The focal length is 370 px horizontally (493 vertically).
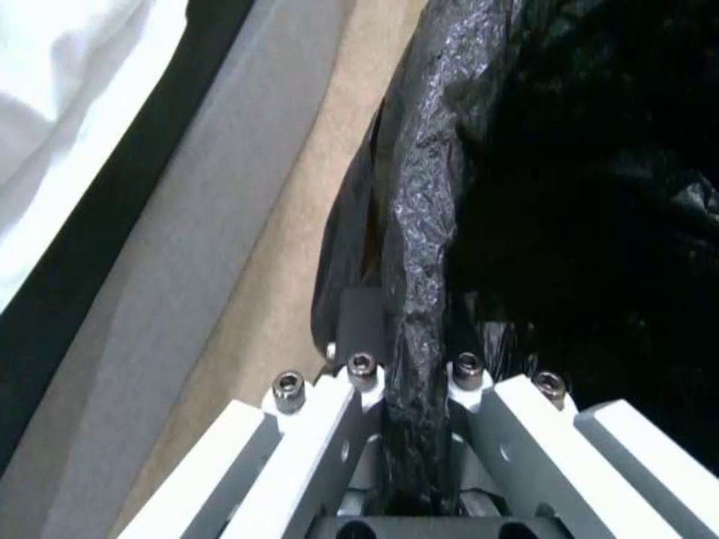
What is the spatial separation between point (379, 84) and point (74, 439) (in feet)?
1.96

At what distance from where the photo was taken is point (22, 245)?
0.765 feet

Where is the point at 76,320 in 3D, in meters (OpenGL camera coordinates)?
(-0.239, -0.029, -0.304)

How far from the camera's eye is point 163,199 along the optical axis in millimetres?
393

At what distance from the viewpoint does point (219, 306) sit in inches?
20.24

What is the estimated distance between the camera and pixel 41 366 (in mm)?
277

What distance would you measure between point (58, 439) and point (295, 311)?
263mm

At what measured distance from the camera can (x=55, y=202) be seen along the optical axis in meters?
0.24

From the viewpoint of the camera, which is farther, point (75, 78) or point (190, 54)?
point (190, 54)

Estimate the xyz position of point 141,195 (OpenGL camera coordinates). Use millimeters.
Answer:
(-215, 58, -354)

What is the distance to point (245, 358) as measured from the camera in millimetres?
486

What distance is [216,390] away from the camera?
0.47 meters

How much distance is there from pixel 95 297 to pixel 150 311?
8.9 cm

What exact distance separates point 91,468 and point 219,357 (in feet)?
0.53

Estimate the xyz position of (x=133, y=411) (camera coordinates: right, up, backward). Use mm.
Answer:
(-260, -117, -414)

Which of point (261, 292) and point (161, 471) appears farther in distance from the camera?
point (261, 292)

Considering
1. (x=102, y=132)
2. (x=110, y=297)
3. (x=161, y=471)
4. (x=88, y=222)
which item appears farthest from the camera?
(x=161, y=471)

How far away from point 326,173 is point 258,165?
11.5 cm

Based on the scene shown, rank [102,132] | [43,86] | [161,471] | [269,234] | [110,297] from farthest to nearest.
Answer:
[269,234] > [161,471] > [110,297] > [102,132] > [43,86]

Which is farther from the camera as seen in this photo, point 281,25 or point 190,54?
point 281,25

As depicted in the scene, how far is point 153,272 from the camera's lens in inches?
15.80

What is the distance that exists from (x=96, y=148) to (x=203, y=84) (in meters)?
0.19

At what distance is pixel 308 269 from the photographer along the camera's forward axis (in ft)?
1.73
